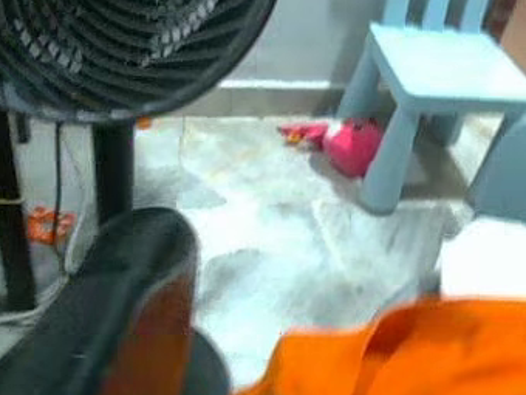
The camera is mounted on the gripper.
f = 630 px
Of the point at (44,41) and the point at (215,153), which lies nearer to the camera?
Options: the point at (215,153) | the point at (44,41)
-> the point at (44,41)
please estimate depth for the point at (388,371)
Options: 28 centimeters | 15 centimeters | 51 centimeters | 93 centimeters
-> 28 centimeters
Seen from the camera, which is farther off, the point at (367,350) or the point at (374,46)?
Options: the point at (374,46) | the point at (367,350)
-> the point at (374,46)
